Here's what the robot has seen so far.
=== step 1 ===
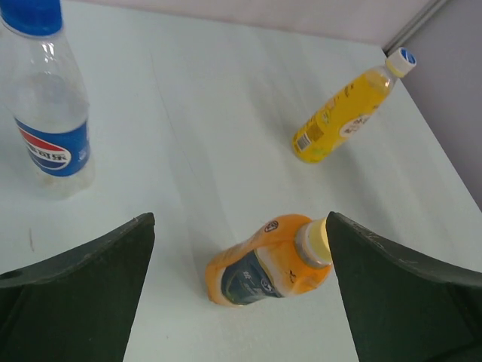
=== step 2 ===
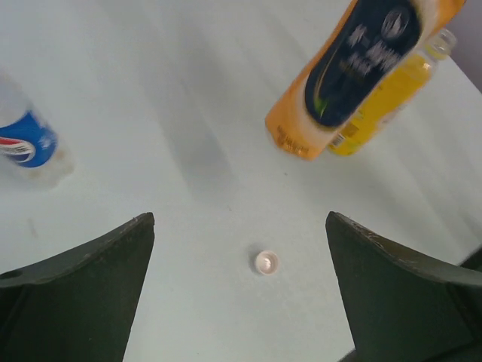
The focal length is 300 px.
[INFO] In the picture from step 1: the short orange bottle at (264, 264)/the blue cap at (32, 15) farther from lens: the short orange bottle
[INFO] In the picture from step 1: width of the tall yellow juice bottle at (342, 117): 5.8 centimeters
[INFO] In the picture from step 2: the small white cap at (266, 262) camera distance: 38.7 centimeters
